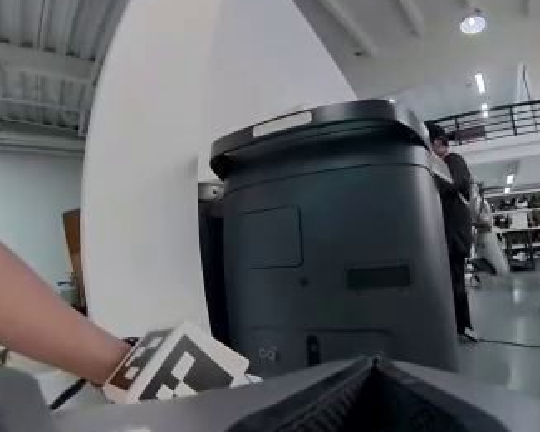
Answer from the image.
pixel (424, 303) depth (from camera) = 0.371 m.
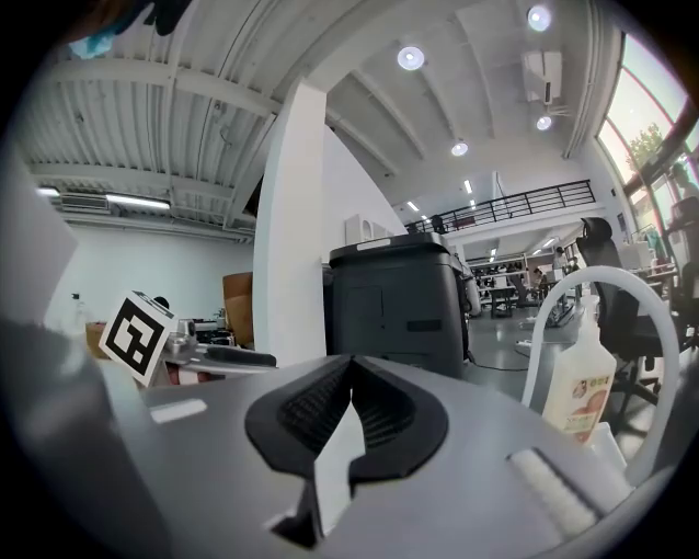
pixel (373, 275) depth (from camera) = 0.631 m.
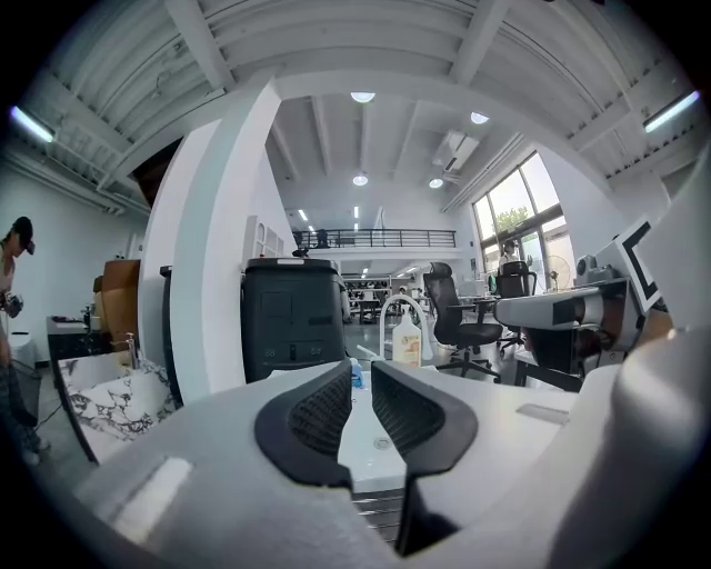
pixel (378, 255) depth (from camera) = 6.136 m.
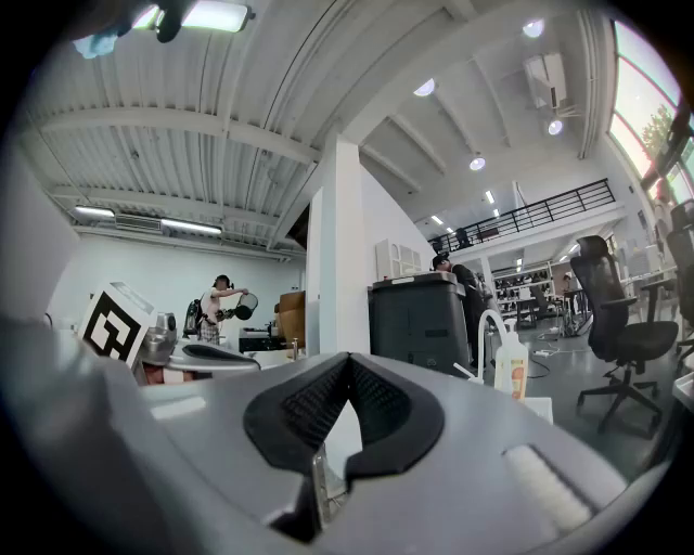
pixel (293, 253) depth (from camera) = 3.790 m.
